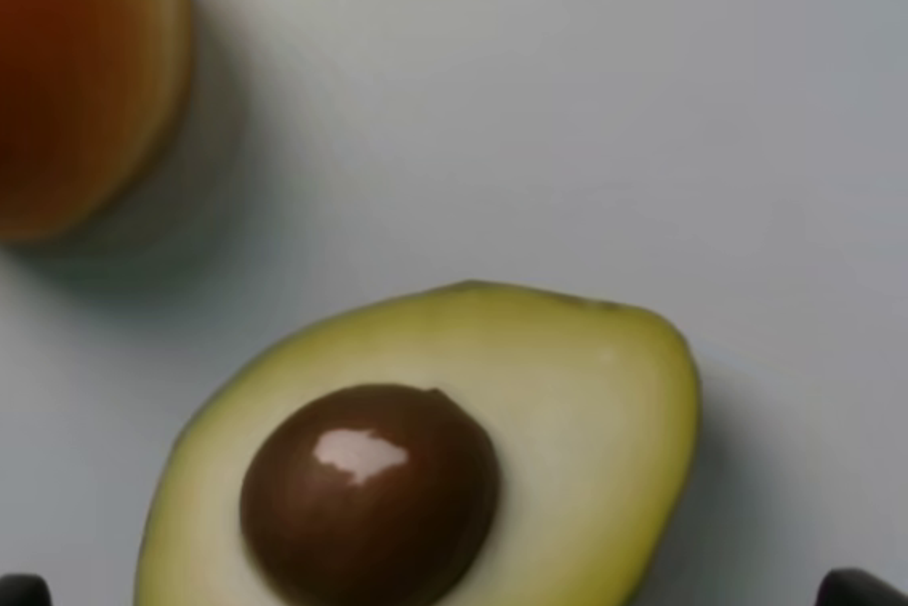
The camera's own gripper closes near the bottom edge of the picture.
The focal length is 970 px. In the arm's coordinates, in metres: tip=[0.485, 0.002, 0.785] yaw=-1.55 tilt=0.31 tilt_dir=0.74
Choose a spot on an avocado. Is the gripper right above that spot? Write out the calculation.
Avocado: pixel (429, 499)
Where the gripper would land: (437, 549)
Offset right in the image ≈ -0.002 m
Offset up in the image ≈ 0.007 m
Image right, in the arm's axes = (cos(yaw), sin(yaw)) = (cos(-1.55), sin(-1.55)) = (0.021, -1.000)
Image up, in the arm's axes = (-sin(yaw), cos(yaw)) = (1.000, 0.021)
Move = offset right × image right + offset up × image up = -0.002 × (0.021, -1.000) + 0.007 × (1.000, 0.021) = (0.007, 0.002) m
Goal = tip + move = (0.485, 0.002) + (0.007, 0.002) = (0.492, 0.004) m
Distance to move = √(0.007² + 0.002²) = 0.007 m
Lined up (within 0.02 m)? 0.007 < 0.02, so yes
